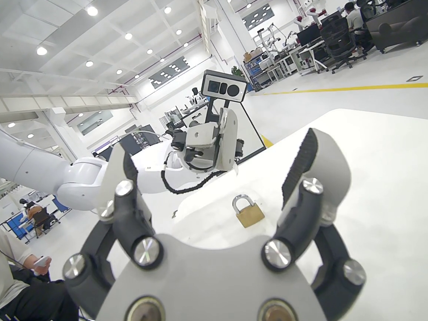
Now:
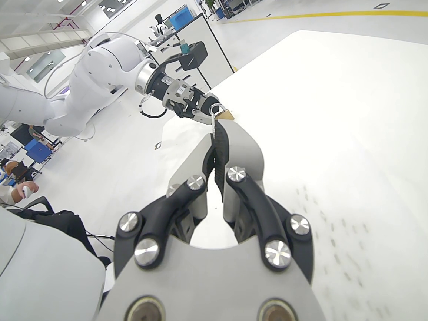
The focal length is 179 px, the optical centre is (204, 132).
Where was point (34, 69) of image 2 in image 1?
[84, 123]
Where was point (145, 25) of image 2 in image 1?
[183, 95]
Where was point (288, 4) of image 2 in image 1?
[313, 79]
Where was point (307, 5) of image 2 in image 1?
[332, 80]
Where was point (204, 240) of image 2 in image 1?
out of view
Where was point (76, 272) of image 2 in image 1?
out of view
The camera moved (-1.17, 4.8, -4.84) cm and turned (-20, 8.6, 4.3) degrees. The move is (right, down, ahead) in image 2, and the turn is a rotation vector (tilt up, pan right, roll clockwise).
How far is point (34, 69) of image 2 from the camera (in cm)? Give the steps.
In image 1: (84, 123)
Lens distortion: too large to triangulate
Depth: about 489.8 cm
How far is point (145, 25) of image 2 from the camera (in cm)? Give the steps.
In image 1: (183, 95)
Lens distortion: small
With the camera's turn undone = (183, 95) rotated by (20, -8.6, -4.3) degrees = (143, 22)
Disparity in y = 22 - 25 = -3 px, too small to triangulate
Depth: about 539.5 cm
